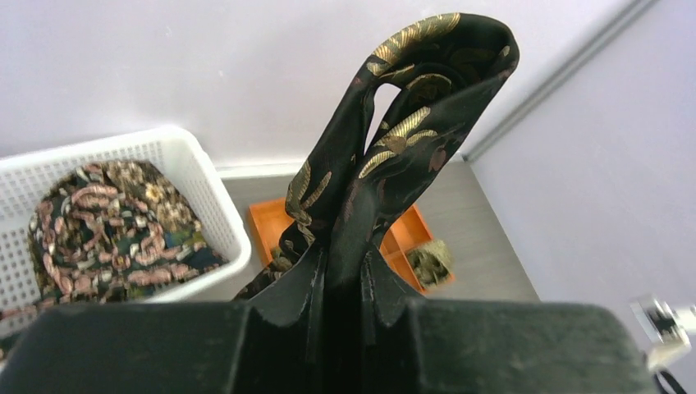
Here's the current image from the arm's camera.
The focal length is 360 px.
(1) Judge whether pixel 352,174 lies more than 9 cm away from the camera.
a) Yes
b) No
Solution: a
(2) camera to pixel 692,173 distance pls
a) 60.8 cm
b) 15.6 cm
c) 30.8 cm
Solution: a
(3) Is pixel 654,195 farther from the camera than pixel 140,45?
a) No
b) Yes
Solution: b
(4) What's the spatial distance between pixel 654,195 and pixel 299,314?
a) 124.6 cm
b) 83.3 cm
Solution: b
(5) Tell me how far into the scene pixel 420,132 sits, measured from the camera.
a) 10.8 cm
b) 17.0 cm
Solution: a
